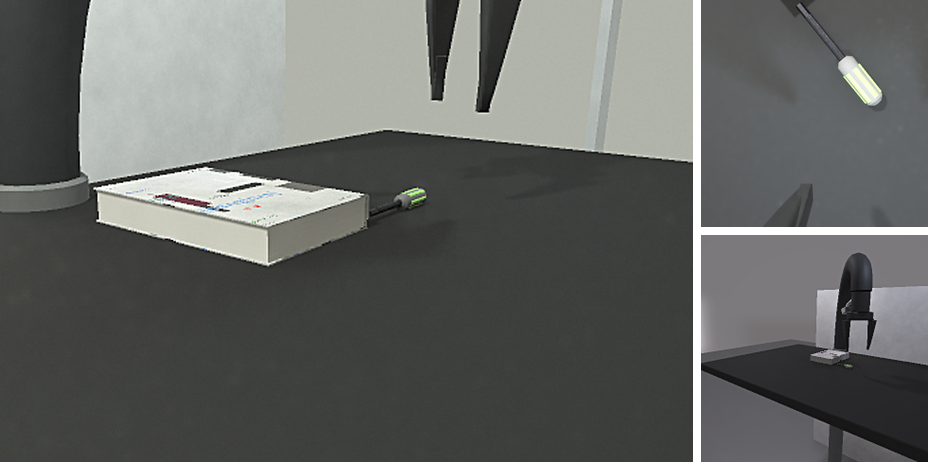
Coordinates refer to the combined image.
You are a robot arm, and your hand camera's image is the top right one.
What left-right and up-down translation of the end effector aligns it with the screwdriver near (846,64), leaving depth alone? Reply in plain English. Correction is 0.026m left and 0.057m up.
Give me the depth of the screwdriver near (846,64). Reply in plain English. About 0.207m.
